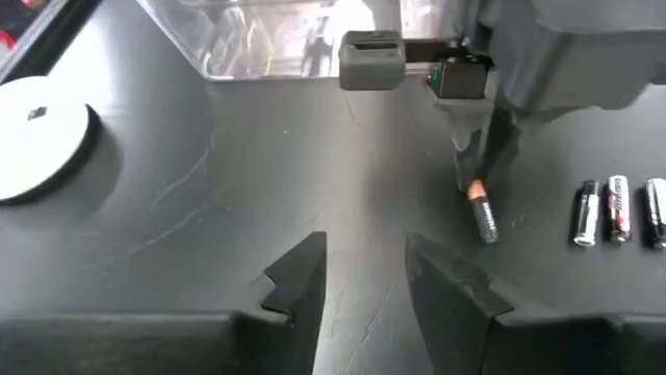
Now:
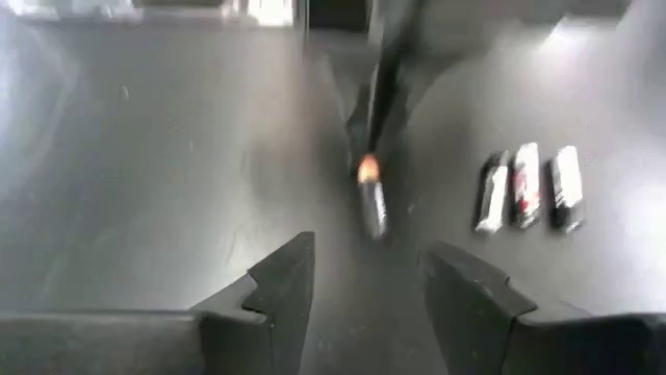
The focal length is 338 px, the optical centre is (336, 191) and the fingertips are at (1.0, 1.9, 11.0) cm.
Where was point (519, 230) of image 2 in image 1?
[614, 244]
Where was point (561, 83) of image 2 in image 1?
[654, 128]
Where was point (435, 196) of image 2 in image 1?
[535, 215]
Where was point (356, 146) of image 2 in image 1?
[466, 172]
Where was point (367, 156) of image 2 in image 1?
[476, 181]
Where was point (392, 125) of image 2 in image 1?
[502, 161]
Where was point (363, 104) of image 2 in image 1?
[476, 142]
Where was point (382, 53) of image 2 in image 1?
[495, 104]
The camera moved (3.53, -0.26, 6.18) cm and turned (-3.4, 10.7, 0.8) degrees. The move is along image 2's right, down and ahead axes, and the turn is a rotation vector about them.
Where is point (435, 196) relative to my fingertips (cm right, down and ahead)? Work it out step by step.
Same point in image 1: (535, 215)
Lens distortion: small
Without the rotation = (535, 215) rotated by (3.4, -10.7, -0.8) degrees = (457, 192)
Disparity in x = 457 - 435 = 22 px
Pixels from centre = 457 - 336 = 121 px
Depth = (focal length × move right - pixels from centre × move ahead) / disparity = (338 × 3.53 - 121 × 6.18) / 22 = (1193.14 - 747.78) / 22 = 445.36 / 22 = 20.2 cm
Right of the camera = (x - centre x) × depth / focal length = (435 - 336) × 20.2 / 338 = 5.9 cm
Down from the camera = (y - centre y) × depth / focal length = (196 - 191) × 20.2 / 338 = 0.3 cm
Offset = (right, down, depth) - fingertips = (5.9, 0.3, 20.2) - (1.0, 1.9, 11.0) = (4.9, -1.6, 9.2) cm
Between the fingers? no
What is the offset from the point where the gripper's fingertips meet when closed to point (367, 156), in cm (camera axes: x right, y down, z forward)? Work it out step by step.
Same point in image 1: (476, 181)
Lens distortion: small
Without the rotation = (476, 181) rotated by (3.4, -10.7, -0.8) degrees = (407, 161)
Disparity in x = 407 - 367 = 40 px
Pixels from centre = 407 - 336 = 71 px
Depth = (focal length × move right - pixels from centre × move ahead) / disparity = (338 × 3.53 - 71 × 6.18) / 40 = (1193.14 - 438.78) / 40 = 754.36 / 40 = 18.9 cm
Right of the camera = (x - centre x) × depth / focal length = (367 - 336) × 18.9 / 338 = 1.7 cm
Down from the camera = (y - centre y) × depth / focal length = (156 - 191) × 18.9 / 338 = -2.0 cm
Offset = (right, down, depth) - fingertips = (1.7, -2.0, 18.9) - (1.0, 1.9, 11.0) = (0.7, -3.9, 7.9) cm
Between the fingers? no
